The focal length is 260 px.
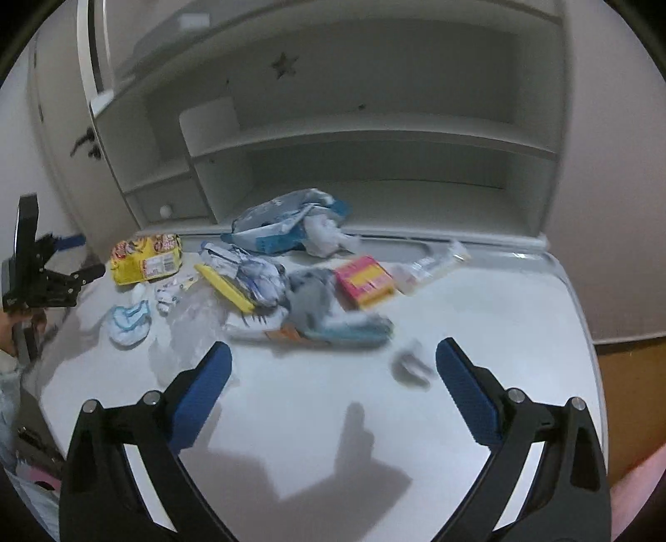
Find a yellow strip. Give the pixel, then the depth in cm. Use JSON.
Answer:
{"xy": [225, 287], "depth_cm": 21.0}

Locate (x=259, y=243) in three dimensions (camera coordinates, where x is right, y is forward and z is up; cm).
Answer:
(-8.7, 28.3, 3.6)

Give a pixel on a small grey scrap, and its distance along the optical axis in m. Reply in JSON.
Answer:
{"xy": [410, 367], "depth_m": 0.165}

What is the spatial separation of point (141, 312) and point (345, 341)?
0.793 feet

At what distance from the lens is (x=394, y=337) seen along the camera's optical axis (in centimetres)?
18.5

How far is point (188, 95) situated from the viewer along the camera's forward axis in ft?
1.19

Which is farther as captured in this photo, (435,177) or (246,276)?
(435,177)

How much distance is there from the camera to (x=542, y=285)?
0.618ft

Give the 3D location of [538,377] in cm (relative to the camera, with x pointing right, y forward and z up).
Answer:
(15.2, 13.1, -7.6)

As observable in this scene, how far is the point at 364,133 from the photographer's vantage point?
0.775 ft

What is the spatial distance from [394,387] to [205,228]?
14.23 inches

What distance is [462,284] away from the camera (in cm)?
21.1

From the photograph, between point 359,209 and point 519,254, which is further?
point 359,209

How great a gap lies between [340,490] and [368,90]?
475mm

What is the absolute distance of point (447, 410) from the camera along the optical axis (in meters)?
0.14

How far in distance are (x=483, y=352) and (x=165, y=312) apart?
12.34 inches

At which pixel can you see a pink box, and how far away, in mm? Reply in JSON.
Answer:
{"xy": [364, 281], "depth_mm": 226}

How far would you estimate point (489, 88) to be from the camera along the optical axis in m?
0.27

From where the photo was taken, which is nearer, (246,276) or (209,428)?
(209,428)

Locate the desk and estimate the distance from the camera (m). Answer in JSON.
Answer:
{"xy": [333, 438], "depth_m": 0.136}

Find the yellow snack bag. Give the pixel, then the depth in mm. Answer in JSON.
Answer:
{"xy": [146, 258], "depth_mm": 295}

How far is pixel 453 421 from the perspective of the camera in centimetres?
12.9
